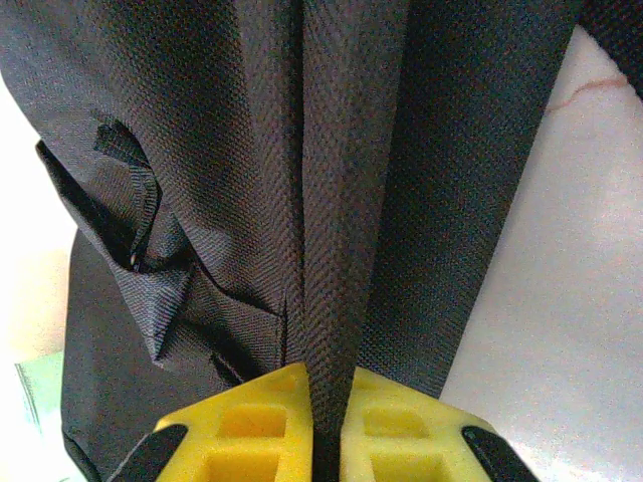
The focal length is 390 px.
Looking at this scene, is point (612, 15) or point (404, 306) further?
point (404, 306)

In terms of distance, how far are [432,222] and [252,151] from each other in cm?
5.4

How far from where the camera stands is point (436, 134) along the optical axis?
0.091 meters

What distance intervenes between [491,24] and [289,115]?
4.6cm

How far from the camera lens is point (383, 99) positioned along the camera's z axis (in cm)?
5.5

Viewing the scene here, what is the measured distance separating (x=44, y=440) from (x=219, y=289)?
1.329 ft

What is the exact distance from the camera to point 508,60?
8.1 cm

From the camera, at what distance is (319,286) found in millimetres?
64

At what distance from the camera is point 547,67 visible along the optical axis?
81 millimetres

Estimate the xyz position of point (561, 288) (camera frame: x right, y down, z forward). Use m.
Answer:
(0.057, 0.012, 0.092)

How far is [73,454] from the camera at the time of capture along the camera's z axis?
396 mm

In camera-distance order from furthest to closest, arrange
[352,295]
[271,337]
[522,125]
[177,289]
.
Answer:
[177,289], [271,337], [522,125], [352,295]

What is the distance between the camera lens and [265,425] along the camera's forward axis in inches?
2.83

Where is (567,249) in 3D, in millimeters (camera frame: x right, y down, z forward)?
(57, 2, 89)

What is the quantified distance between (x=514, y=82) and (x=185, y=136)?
0.087 m

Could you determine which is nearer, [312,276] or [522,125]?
[312,276]

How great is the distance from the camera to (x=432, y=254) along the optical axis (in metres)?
0.101

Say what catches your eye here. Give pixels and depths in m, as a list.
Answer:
- backpack (180, 131): 0.114 m
